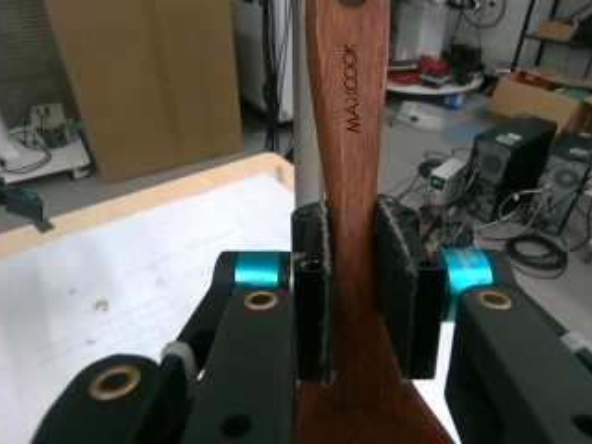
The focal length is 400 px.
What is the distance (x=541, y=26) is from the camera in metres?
2.56

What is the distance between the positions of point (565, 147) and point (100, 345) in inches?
68.18

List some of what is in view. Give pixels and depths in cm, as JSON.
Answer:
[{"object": "spatula", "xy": [354, 185], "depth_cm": 10.0}]

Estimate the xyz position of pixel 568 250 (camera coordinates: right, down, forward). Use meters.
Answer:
(1.080, 0.114, 1.542)

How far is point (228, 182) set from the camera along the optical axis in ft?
2.53

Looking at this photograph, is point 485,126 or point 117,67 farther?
point 485,126

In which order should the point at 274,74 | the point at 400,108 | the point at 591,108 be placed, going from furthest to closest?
the point at 400,108 → the point at 591,108 → the point at 274,74

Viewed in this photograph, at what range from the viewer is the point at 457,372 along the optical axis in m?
0.07

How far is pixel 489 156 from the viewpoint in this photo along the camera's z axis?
158.6 centimetres

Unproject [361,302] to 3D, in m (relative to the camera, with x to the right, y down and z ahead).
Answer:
(0.016, 0.020, 0.099)

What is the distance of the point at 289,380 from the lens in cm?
5.2

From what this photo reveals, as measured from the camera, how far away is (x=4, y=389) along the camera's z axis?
415 millimetres

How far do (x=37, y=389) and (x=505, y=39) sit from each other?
343.5cm

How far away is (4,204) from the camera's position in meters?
0.44

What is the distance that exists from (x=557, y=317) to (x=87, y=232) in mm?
1383

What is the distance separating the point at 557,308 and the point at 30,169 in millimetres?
2335

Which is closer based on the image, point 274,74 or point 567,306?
point 567,306

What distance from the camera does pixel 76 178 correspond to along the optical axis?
80.56 inches
